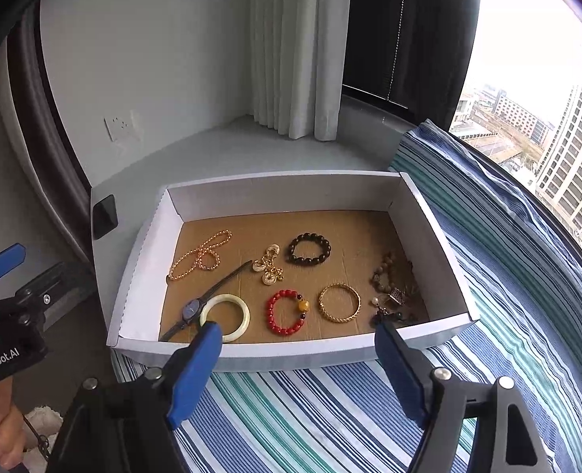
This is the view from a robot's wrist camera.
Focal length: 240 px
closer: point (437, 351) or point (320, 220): point (437, 351)
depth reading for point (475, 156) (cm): 46
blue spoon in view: no
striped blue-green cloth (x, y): (320, 410)
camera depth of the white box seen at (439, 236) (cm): 31
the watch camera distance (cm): 32
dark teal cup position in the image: no dark teal cup in this image
